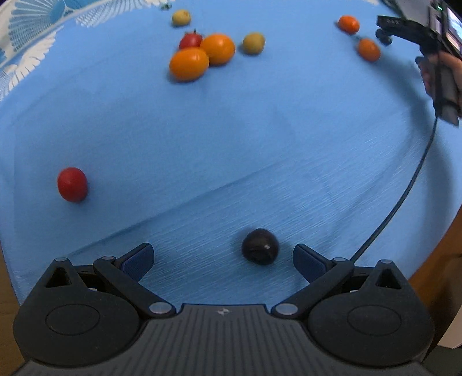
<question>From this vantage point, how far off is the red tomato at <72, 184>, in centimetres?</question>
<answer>14.4 cm.</answer>
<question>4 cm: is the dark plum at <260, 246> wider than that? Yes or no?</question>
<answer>No.</answer>
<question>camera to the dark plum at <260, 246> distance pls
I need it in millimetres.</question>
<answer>139 mm.</answer>
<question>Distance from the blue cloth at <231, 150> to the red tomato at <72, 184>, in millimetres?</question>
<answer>136 mm.</answer>
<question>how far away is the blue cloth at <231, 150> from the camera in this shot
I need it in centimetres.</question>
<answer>17.2 cm.</answer>
